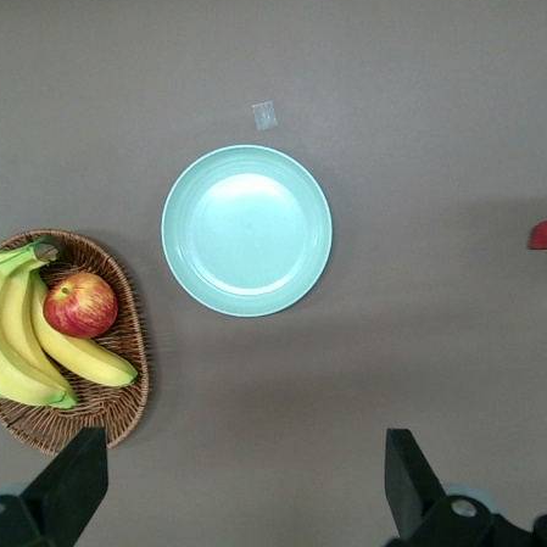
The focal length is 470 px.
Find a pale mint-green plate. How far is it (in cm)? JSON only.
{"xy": [245, 229], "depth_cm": 56.3}
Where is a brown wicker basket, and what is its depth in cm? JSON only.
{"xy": [45, 428], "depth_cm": 58.7}
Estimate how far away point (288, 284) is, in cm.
55.8
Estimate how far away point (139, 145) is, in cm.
56.8
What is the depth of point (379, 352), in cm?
57.3
